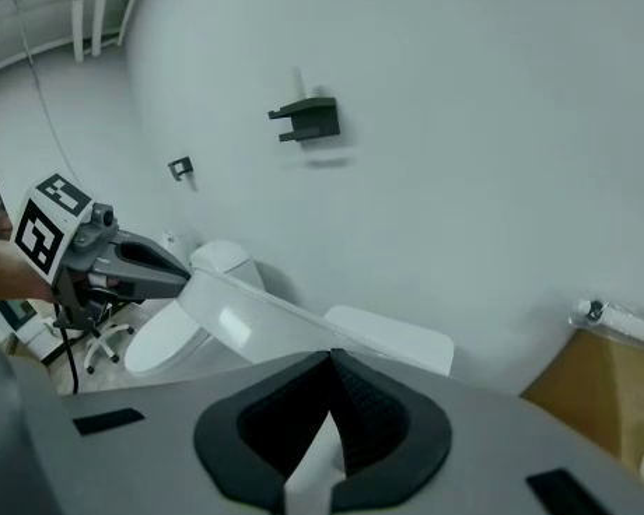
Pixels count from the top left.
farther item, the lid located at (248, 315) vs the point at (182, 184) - the point at (182, 184)
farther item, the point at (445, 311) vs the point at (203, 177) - the point at (203, 177)
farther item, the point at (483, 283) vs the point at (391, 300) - the point at (391, 300)
